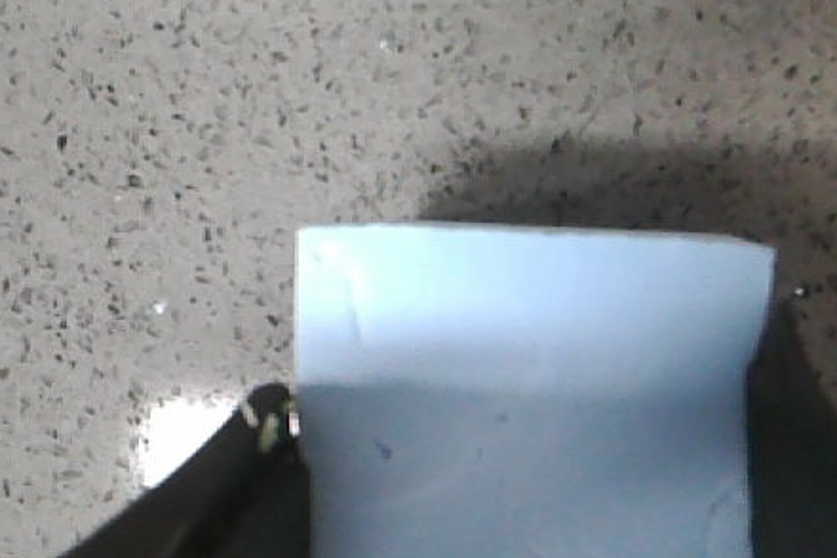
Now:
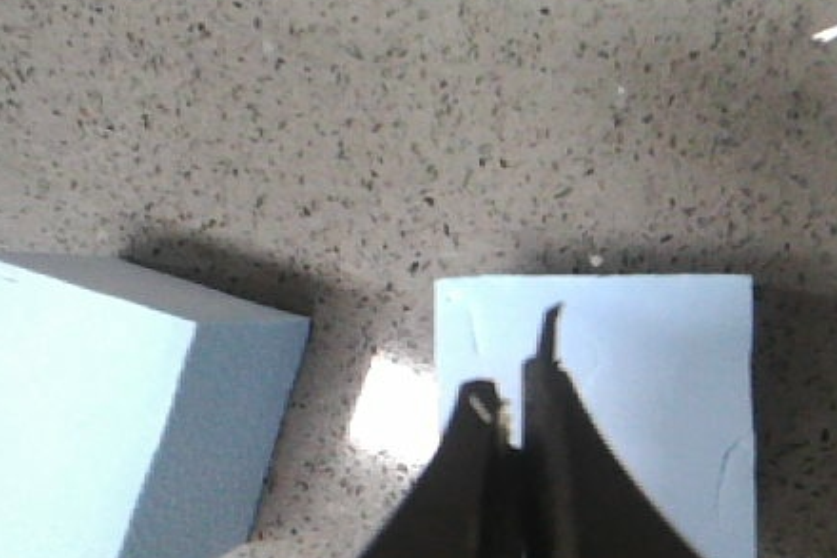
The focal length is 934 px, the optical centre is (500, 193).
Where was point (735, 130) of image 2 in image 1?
[70, 458]
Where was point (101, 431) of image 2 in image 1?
out of view
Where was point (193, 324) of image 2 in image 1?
out of view
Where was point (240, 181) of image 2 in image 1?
out of view
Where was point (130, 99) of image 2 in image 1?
out of view
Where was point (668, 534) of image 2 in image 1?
on the gripper
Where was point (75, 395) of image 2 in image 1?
out of view
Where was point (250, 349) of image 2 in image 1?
out of view
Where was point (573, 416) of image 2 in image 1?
on the gripper
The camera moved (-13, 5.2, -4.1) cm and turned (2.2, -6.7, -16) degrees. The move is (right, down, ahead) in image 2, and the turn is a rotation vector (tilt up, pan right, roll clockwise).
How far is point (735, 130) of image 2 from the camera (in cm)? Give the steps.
Match in image 1: (70, 458)
Lens distortion: small
With the camera's turn undone = (70, 458) rotated by (-2.2, 6.7, 16) degrees = (134, 373)
Parallax in x = 134 - 735 = -601 px
Pixels from centre = 134 - 500 = -366 px
Depth = (focal length * move right - pixels from centre * move ahead) / parallax = (934 * (-13) - (-366) * (-4.1)) / (-601) = (-12142 - 1500.6) / (-601) = -13642.6 / (-601) = 22.7 cm
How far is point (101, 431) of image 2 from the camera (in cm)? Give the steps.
Match in image 1: out of view, so can't triangulate
Depth by eye ≈ 18.8 cm
